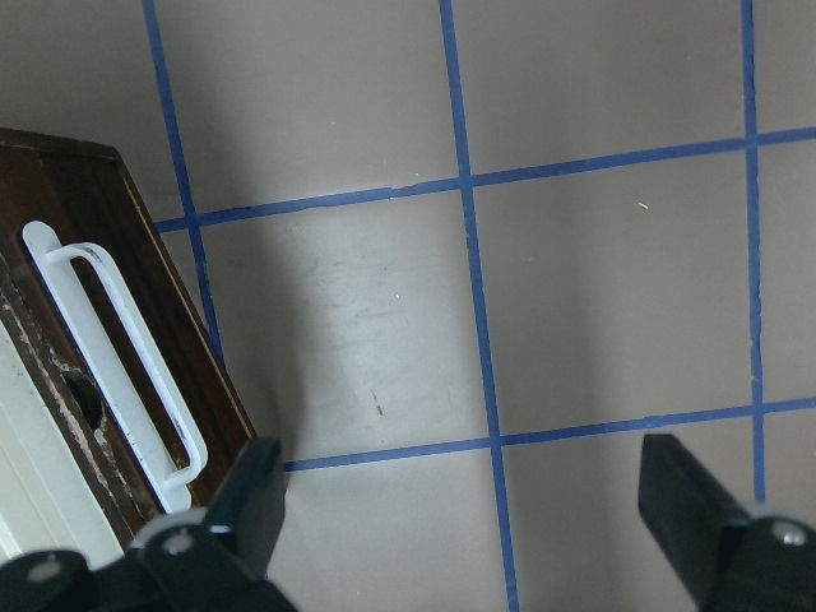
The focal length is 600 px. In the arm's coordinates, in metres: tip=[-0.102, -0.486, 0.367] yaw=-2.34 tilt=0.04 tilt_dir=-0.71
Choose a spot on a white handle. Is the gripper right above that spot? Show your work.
White handle: pixel (52, 258)
Where the gripper would land: (442, 277)
Offset right in the image ≈ -0.235 m
Offset up in the image ≈ 0.036 m
Image right, in the arm's axes = (cos(yaw), sin(yaw)) = (cos(-2.34), sin(-2.34)) = (-0.696, -0.718)
Image up, in the arm's axes = (-sin(yaw), cos(yaw)) = (0.718, -0.696)
Move = offset right × image right + offset up × image up = -0.235 × (-0.696, -0.718) + 0.036 × (0.718, -0.696) = (0.189, 0.144) m
New position = tip + move = (-0.102, -0.486) + (0.189, 0.144) = (0.087, -0.342) m
Length of the move = √(0.189² + 0.144²) = 0.238 m
Lined up (within 0.02 m)? 0.238 ≥ 0.02, so no
